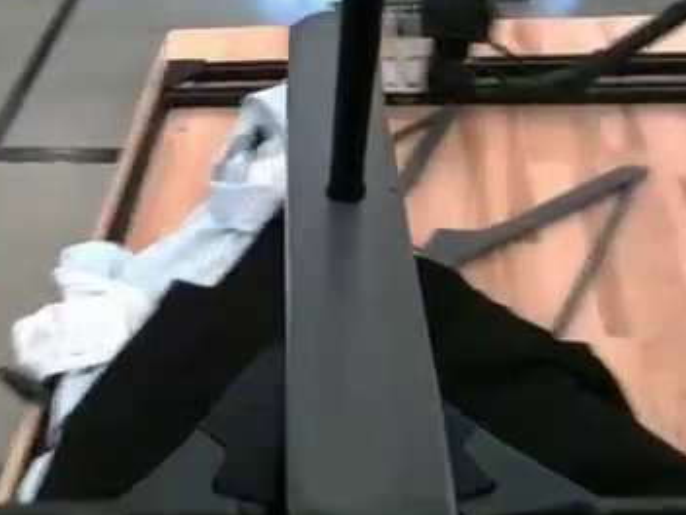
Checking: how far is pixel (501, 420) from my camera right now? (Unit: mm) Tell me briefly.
486 mm.

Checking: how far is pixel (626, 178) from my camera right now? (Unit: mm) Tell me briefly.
734 mm.

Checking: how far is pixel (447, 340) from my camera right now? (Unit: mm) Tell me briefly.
568 mm.

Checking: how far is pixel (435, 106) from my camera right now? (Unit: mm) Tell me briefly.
820 mm.

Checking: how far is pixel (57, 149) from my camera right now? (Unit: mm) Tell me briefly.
2026 mm.

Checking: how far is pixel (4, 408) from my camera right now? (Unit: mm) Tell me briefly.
1440 mm.

